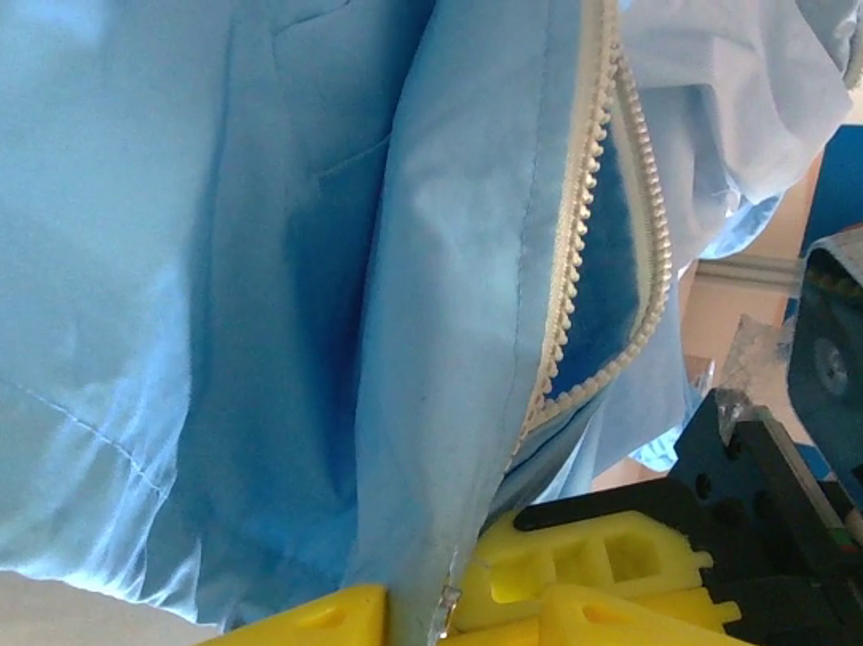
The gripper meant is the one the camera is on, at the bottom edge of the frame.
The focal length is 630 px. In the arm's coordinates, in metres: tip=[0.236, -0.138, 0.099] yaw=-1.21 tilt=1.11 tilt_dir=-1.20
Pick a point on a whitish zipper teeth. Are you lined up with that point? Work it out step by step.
Whitish zipper teeth: at (653, 251)
Spot straight below the gripper: (422, 599)
Gap right in the picture ≈ 0.084 m
Gap up in the picture ≈ 0.037 m
Picture right, in the arm's axes = (cos(yaw), sin(yaw)) = (cos(-1.21), sin(-1.21)) = (0.353, -0.936)
Picture up, in the arm's axes = (-sin(yaw), cos(yaw)) = (0.936, 0.353)
Move = gap right × picture right + gap up × picture up = 0.084 × (0.353, -0.936) + 0.037 × (0.936, 0.353) = (0.064, -0.066) m
New position = tip + move = (0.236, -0.138) + (0.064, -0.066) = (0.300, -0.204) m
Length of the move = √(0.064² + (-0.066)²) = 0.092 m
Lined up (within 0.02 m)? 0.092 ≥ 0.02, so no
